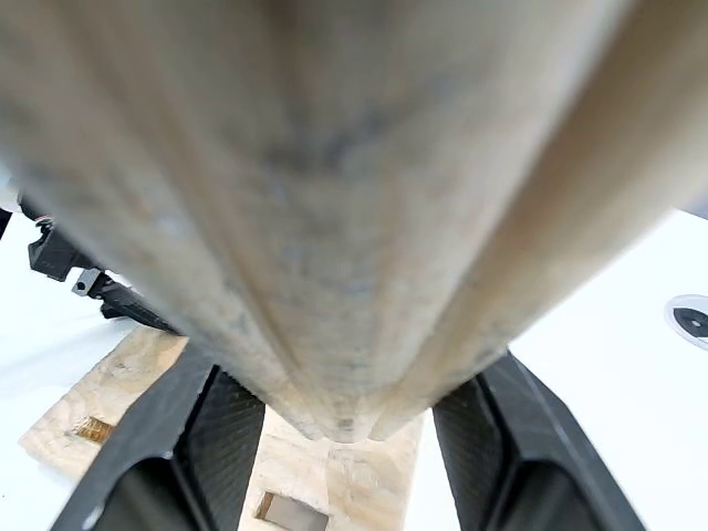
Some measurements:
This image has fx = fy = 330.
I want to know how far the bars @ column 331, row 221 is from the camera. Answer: 1.6 inches
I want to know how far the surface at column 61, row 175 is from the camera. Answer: 1.6 inches
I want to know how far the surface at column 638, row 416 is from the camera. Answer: 8.0 inches
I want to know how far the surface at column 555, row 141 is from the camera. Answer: 1.5 inches
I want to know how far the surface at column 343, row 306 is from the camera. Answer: 2.1 inches
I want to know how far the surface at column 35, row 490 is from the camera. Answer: 8.8 inches
